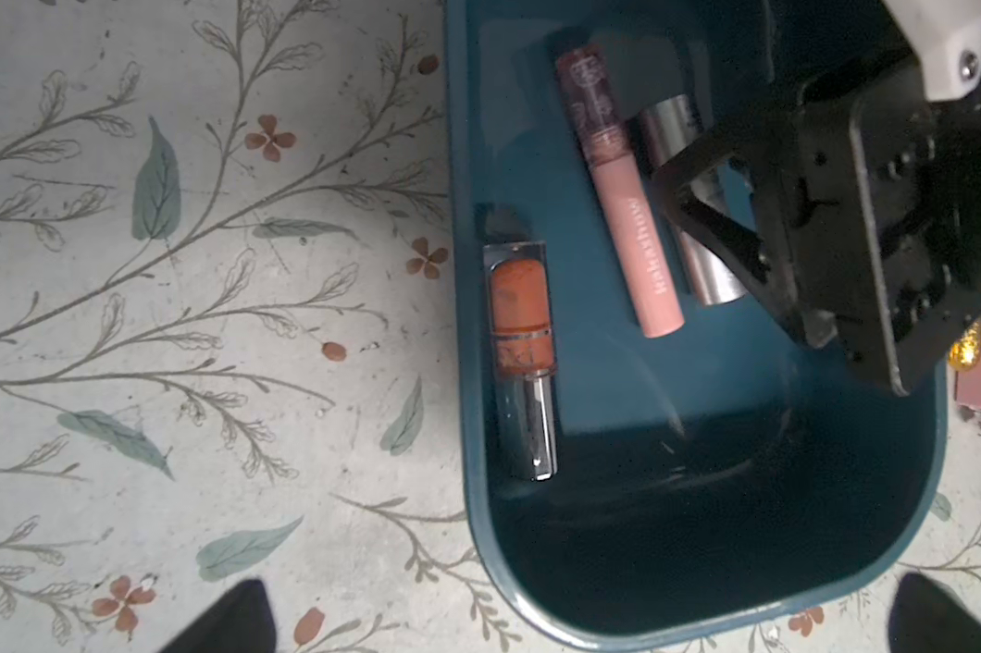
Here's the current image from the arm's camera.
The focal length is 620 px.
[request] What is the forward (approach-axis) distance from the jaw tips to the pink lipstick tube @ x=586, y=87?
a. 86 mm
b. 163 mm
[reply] b.
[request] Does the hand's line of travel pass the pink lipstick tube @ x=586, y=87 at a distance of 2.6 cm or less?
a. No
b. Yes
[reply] a.
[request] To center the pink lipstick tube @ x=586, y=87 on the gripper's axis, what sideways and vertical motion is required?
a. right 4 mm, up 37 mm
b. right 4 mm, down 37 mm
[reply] a.
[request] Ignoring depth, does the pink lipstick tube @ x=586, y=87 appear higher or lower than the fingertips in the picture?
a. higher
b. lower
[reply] a.
